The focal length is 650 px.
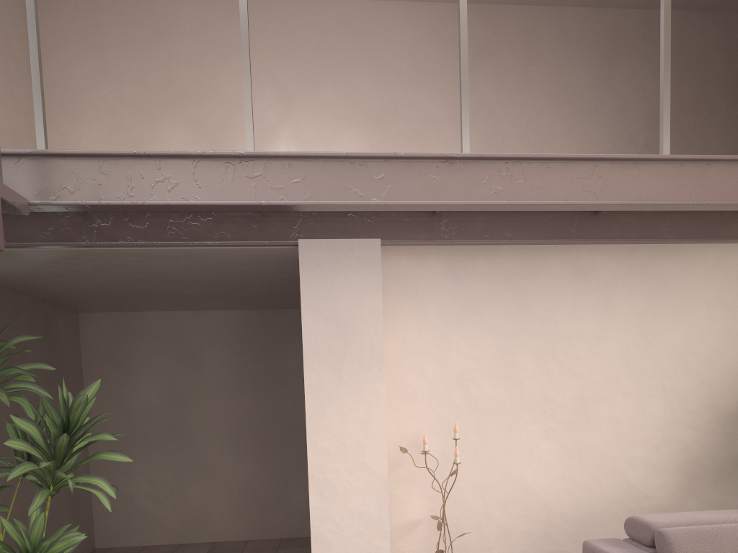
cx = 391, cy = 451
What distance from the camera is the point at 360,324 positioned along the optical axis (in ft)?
10.5

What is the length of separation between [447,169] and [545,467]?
165cm

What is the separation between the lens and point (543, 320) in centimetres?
349

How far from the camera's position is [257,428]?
575 centimetres

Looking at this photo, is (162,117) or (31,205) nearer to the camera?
(31,205)

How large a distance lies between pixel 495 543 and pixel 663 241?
185 centimetres

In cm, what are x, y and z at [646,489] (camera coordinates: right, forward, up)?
(142, 364, -21)

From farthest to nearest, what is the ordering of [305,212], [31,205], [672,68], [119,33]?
[672,68]
[119,33]
[305,212]
[31,205]

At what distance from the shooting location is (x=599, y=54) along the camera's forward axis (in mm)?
5205

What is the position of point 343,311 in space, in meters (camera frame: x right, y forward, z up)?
(-0.23, 3.19, 0.68)

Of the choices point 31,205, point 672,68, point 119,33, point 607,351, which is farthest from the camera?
point 672,68

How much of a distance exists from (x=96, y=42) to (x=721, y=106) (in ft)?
16.1

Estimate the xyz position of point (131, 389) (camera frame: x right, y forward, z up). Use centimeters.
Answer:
(-223, 560, 52)

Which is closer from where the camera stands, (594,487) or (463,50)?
(463,50)

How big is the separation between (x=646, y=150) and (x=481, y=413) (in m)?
3.30

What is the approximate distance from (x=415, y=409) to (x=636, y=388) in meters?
1.23

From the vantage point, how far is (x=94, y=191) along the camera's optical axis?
8.31ft

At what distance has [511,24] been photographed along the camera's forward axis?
511 centimetres

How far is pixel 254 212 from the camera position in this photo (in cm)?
327

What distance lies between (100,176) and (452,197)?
4.55 feet

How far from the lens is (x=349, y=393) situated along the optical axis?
3229mm

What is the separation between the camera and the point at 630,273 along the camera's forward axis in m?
3.52

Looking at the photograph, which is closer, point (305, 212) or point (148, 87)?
point (305, 212)
